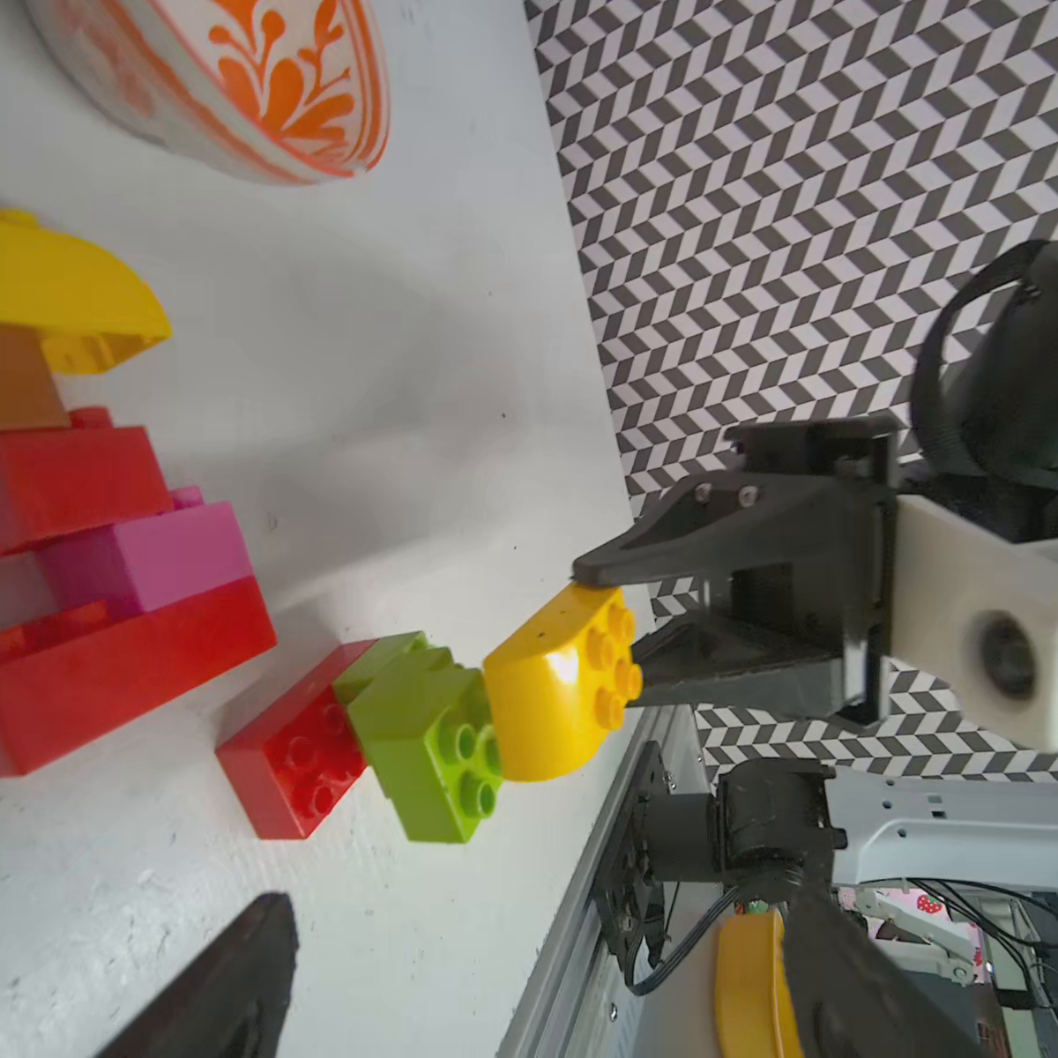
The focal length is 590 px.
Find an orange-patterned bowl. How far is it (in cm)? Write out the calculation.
Location: (249, 82)
Endpoints: (86, 92), (386, 92)
Size in pixels = 386 − 86 = 300 px
Actual size ≈ 9.4 cm
Distance = focal length × actual size / size in pixels = 590 × 9.4 / 300 = 18.5 cm
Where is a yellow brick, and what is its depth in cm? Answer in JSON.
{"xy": [561, 674], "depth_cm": 14.5}
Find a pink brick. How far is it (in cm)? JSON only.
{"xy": [144, 563], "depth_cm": 13.4}
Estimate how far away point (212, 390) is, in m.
0.195
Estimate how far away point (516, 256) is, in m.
0.477
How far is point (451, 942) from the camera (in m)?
0.265
